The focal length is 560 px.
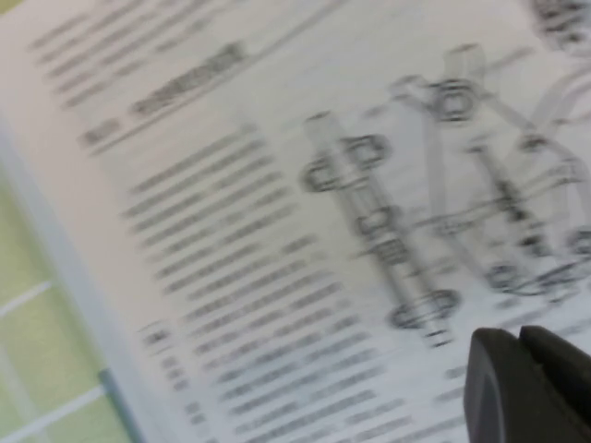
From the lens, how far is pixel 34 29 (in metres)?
0.183

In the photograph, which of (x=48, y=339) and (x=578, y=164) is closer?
(x=578, y=164)

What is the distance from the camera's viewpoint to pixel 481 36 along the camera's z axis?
15.3cm

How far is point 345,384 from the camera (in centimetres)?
16.6

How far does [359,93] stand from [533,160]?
51 millimetres

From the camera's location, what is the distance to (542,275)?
15.4 cm

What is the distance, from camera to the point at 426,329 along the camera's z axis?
0.161 m

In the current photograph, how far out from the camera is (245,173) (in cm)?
16.7

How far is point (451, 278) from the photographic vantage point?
0.520ft

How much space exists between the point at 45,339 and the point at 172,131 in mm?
87

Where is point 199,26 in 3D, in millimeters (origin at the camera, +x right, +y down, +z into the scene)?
(-28, -62, 169)

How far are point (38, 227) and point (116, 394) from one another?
0.063m

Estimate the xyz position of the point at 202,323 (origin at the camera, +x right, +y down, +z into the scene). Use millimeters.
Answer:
(-28, 29, 173)

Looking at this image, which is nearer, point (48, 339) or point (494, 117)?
point (494, 117)

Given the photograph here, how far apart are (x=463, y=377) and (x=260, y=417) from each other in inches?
2.42

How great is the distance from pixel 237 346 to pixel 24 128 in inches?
3.84

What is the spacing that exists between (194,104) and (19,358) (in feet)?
0.357

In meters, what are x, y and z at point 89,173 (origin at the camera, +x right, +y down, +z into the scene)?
(-0.064, -0.018, 0.178)

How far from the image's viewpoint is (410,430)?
163mm

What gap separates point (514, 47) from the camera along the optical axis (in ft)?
0.497

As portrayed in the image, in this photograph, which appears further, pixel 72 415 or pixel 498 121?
pixel 72 415
